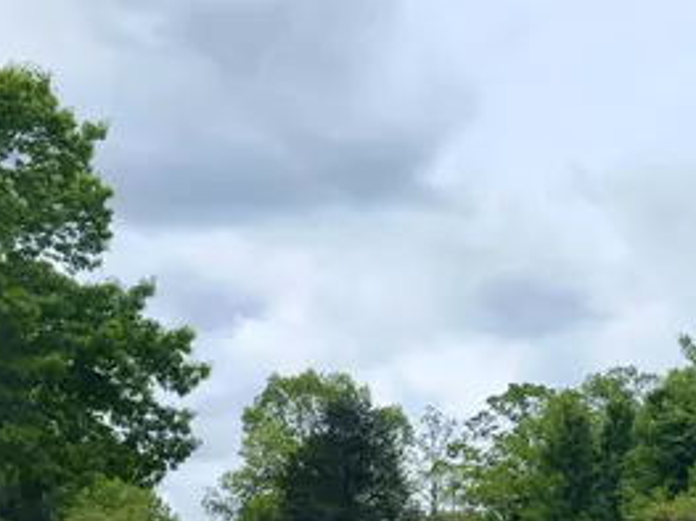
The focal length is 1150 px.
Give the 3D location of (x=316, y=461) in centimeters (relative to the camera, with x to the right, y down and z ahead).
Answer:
(-128, 828, 4728)

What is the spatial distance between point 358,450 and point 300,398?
1039 inches

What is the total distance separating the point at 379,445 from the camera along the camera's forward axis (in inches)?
1879

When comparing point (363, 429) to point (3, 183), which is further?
point (363, 429)

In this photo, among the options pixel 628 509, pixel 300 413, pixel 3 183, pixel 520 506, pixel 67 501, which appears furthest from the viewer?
pixel 300 413

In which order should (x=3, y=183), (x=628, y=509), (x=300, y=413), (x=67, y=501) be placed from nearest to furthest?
(x=3, y=183), (x=67, y=501), (x=628, y=509), (x=300, y=413)

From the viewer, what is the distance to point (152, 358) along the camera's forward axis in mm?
23785

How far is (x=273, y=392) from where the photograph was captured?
74206 mm

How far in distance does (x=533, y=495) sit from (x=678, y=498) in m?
8.24

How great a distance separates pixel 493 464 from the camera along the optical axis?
218ft

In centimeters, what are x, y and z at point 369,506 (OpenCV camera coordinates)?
(90, 1014, 4716)

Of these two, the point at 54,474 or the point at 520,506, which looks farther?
the point at 520,506

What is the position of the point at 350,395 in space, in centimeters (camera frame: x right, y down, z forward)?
(15, 590, 5008)

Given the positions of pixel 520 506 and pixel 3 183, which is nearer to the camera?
pixel 3 183

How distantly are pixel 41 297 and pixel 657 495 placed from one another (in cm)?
3187

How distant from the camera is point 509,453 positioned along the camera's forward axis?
64734 mm

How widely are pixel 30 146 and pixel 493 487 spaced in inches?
1651

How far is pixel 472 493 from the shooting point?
62400mm

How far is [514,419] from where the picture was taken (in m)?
75.8

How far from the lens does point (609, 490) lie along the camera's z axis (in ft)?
165

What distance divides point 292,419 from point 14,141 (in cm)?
5214

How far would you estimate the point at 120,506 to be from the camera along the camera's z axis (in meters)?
77.4

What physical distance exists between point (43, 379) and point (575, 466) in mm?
32409
